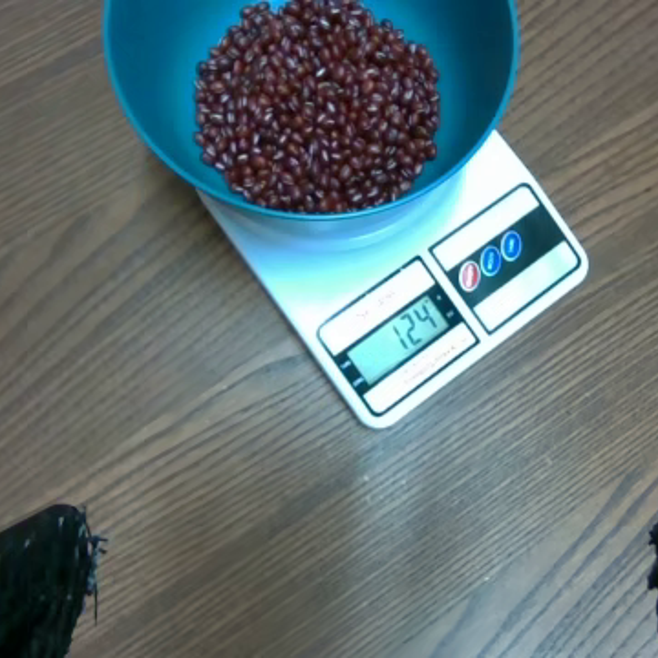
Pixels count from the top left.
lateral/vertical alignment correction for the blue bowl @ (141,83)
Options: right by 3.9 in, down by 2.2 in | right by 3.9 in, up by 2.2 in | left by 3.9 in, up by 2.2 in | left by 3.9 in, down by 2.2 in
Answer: left by 3.9 in, up by 2.2 in
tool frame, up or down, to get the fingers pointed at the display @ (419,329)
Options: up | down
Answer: down
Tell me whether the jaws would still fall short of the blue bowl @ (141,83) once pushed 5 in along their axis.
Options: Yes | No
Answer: Yes
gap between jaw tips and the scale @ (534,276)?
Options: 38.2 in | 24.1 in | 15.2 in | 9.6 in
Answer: 9.6 in
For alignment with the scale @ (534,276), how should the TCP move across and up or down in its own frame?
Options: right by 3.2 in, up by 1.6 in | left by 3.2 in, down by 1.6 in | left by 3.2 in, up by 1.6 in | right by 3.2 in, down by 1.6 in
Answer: right by 3.2 in, down by 1.6 in
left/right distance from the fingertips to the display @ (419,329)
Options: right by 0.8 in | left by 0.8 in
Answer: right by 0.8 in
